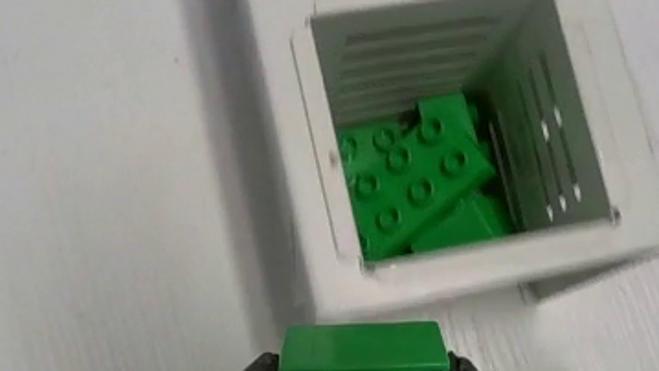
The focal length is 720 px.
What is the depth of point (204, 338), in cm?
31.4
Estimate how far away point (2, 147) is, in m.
0.316
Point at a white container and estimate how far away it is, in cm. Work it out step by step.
Pixel: (500, 15)
Endpoints: (261, 95), (610, 13)
Size in pixels = sqrt((610 - 261)**2 + (95 - 13)**2) = 359 px
Real size ~ 10.7 cm
Depth = focal length * real size / size in pixels = 720 * 10.7 / 359 = 21.5 cm
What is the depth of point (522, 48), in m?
0.241
